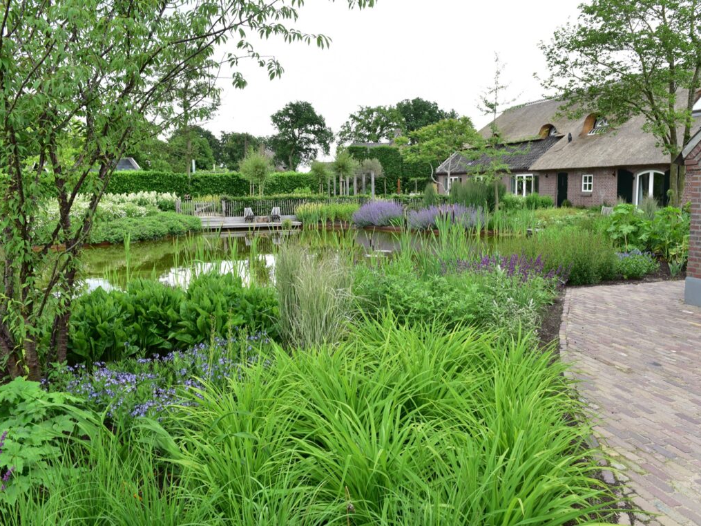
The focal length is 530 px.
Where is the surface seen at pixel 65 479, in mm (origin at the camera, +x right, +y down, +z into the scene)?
(-1228, 934, 2316)

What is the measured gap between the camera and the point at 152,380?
10.8ft

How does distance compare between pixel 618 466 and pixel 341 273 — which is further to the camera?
pixel 341 273

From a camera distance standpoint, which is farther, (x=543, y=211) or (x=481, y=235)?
(x=543, y=211)

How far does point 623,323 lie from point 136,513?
5599 mm

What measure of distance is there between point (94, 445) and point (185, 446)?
50 centimetres

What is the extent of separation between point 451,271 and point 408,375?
3341 millimetres

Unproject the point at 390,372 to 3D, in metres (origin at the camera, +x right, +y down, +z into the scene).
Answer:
(0.23, 0.63, 3.06)

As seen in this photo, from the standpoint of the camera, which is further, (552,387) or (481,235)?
(481,235)

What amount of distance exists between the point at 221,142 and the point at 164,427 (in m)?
67.0

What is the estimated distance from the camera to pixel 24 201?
120 inches

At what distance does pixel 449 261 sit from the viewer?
6489 millimetres

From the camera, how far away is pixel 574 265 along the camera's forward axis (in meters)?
8.46

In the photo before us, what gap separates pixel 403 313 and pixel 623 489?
2392 mm

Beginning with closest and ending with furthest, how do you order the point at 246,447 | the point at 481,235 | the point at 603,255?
1. the point at 246,447
2. the point at 603,255
3. the point at 481,235

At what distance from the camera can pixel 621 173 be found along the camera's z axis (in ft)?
79.2

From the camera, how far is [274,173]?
3437 cm

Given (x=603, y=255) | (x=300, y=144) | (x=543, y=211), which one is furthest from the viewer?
(x=300, y=144)

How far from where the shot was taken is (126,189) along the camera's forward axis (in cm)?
2735

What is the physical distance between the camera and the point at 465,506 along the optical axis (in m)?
2.05

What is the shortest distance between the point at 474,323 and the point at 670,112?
52.5ft

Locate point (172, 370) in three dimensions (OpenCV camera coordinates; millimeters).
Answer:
(-1231, 740, 3689)

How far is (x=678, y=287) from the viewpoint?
803 centimetres
